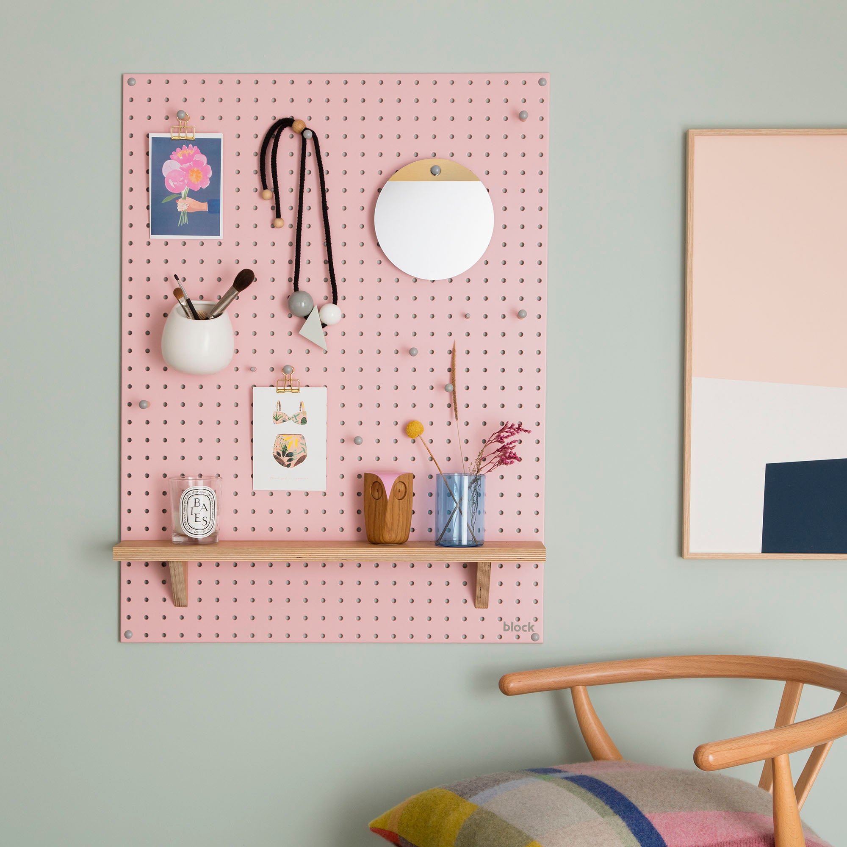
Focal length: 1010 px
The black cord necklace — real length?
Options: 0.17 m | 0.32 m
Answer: 0.32 m
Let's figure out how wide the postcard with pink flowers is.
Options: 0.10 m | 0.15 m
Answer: 0.10 m
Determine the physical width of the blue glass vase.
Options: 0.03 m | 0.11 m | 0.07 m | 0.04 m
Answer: 0.07 m
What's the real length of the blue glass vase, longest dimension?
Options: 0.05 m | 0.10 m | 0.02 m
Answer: 0.10 m
